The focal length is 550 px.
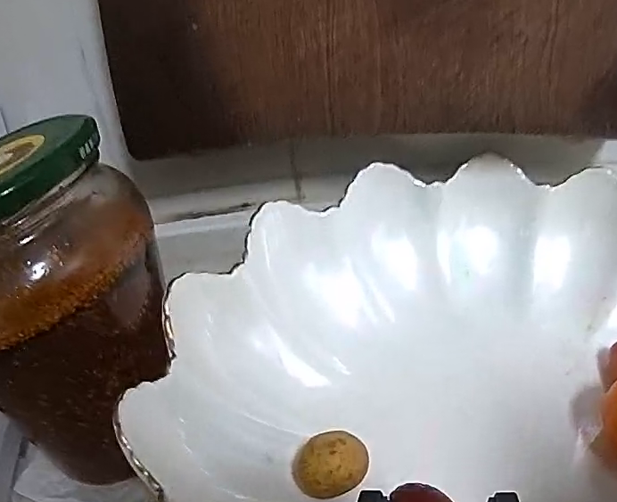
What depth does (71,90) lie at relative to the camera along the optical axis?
28.9 cm

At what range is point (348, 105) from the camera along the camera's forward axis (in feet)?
0.839

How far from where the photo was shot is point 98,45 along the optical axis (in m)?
0.275

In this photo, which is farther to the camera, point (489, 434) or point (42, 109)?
point (42, 109)

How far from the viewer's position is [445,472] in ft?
0.654

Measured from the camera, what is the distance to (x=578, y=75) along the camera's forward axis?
231mm

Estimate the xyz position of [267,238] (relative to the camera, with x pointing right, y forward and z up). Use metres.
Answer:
(-0.019, 0.254, 0.006)

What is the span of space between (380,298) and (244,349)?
0.250ft

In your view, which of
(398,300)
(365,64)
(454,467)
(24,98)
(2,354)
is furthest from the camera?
(24,98)

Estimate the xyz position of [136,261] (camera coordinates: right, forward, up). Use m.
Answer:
(-0.066, 0.203, -0.002)

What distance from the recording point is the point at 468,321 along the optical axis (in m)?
0.267

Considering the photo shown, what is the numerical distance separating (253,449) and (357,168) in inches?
6.63

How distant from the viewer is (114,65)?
0.251 meters

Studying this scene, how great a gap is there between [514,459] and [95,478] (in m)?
0.187

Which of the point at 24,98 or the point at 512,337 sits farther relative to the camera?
the point at 24,98

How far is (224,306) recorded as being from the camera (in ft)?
0.753

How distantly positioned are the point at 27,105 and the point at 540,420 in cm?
32.8

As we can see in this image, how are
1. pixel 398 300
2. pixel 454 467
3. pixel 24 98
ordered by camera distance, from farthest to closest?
pixel 24 98
pixel 398 300
pixel 454 467

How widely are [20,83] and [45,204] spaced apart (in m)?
0.165

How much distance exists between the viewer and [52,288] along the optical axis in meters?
0.176

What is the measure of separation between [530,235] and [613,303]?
0.058m

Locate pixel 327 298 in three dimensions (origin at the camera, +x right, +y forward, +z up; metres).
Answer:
(0.009, 0.260, -0.022)

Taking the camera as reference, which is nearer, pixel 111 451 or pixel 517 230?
pixel 111 451
